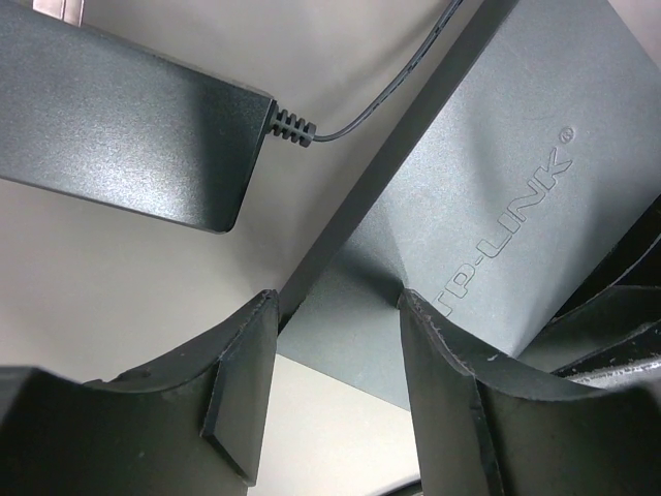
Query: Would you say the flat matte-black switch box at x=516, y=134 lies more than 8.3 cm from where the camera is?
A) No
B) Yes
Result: B)
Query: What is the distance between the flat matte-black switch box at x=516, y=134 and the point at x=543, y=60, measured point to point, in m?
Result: 0.024 m
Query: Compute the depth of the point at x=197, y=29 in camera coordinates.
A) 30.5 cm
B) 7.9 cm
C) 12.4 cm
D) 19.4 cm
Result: C)
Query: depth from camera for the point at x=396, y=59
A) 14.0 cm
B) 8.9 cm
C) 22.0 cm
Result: A)
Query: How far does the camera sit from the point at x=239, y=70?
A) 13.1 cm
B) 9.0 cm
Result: A)
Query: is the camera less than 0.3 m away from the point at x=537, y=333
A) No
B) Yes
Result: B)
